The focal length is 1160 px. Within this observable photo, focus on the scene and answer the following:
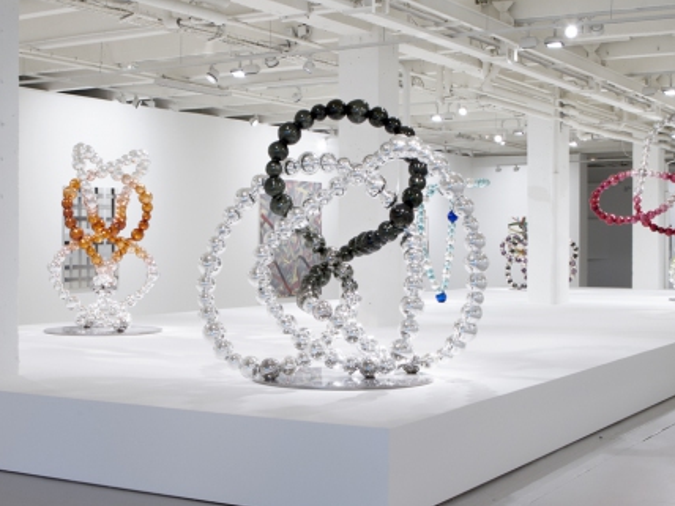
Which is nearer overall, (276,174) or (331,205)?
(276,174)

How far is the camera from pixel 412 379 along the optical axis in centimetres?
728

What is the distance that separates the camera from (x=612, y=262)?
32618 millimetres

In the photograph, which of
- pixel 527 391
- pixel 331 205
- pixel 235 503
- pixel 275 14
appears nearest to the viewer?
pixel 235 503

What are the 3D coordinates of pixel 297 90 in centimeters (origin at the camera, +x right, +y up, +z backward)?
(-57, 231, -1654)

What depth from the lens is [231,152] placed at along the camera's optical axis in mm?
19241

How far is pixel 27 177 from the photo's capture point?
1517 cm

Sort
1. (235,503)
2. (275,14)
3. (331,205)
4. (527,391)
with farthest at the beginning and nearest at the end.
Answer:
1. (331,205)
2. (275,14)
3. (527,391)
4. (235,503)

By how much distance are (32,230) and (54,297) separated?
1068 mm

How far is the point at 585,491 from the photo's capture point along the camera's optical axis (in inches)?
248

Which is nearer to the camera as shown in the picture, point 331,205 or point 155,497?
point 155,497

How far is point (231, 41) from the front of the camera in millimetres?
12437

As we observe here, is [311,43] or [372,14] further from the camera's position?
[311,43]

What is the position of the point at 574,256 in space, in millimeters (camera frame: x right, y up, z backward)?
(5050, -68, -25039)

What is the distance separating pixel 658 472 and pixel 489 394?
1.13 metres

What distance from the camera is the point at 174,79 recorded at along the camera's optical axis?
602 inches

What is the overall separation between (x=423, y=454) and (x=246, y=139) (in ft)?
46.9

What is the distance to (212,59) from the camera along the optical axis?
12825mm

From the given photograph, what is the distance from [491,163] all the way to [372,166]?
2075 centimetres

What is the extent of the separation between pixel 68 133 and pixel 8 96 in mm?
8506

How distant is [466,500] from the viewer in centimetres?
607

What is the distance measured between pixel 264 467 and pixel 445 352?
6.91 ft

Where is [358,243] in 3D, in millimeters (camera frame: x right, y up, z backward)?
(136, 61, -7524)
